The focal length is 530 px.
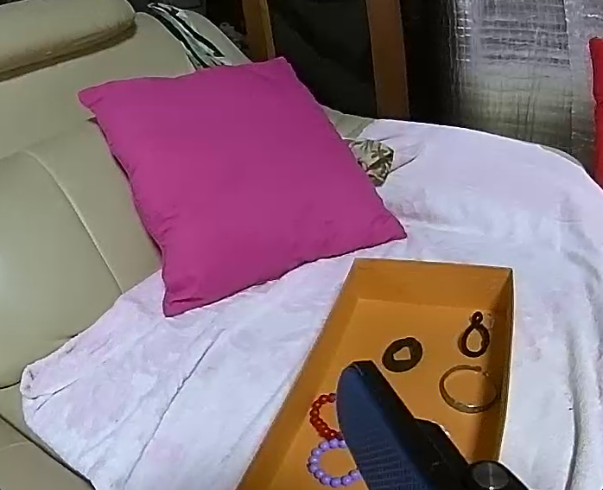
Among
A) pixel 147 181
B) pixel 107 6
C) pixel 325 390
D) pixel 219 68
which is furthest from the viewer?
pixel 107 6

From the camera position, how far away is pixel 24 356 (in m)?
0.619

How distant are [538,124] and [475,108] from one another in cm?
17.7

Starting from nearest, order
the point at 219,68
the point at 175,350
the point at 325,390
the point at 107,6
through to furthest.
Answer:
the point at 325,390 < the point at 175,350 < the point at 219,68 < the point at 107,6

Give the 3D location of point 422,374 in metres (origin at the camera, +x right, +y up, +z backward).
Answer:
(0.135, -0.136, -0.550)

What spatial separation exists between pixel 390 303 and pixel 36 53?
2.263 ft

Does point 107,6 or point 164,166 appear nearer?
point 164,166

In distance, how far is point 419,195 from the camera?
928mm

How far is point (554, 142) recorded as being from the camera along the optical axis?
49.02 inches

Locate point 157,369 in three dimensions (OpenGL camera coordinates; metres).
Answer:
(-0.167, -0.150, -0.604)

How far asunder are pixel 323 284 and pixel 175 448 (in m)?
0.313

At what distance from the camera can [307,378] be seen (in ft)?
1.695

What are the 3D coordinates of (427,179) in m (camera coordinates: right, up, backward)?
(0.230, 0.113, -0.933)

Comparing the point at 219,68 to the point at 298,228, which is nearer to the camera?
the point at 298,228

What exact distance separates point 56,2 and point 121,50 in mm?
165

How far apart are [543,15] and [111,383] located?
1211 mm

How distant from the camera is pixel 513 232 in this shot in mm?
835

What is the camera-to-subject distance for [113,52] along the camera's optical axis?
0.928 m

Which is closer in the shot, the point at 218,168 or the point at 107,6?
the point at 218,168

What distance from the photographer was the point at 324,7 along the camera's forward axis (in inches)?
46.85

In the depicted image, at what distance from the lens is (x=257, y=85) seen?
2.753ft

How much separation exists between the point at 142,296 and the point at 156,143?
218 mm

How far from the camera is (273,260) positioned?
732mm
